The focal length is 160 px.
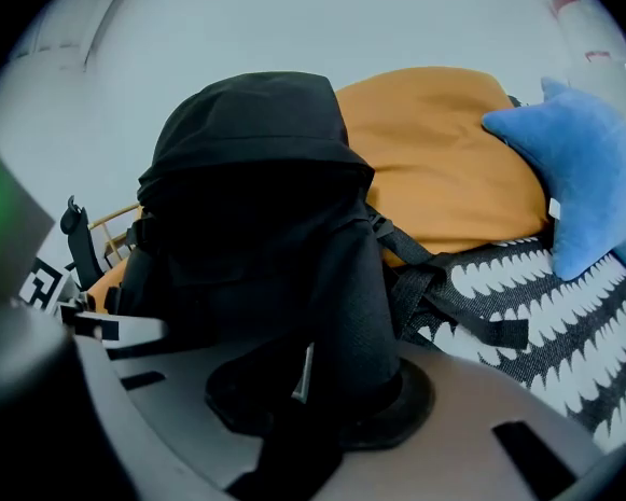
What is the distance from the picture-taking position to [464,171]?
15.3 centimetres

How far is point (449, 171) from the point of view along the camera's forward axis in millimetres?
161

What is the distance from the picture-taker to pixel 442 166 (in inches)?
6.53

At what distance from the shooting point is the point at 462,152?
155 millimetres

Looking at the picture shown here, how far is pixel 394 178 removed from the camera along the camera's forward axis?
0.630ft

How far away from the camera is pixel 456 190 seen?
0.157m

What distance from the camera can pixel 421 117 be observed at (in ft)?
0.571

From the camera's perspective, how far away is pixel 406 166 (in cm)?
18.4

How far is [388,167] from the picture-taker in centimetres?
19.4

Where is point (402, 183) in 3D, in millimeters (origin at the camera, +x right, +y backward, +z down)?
(116, -188, -89)
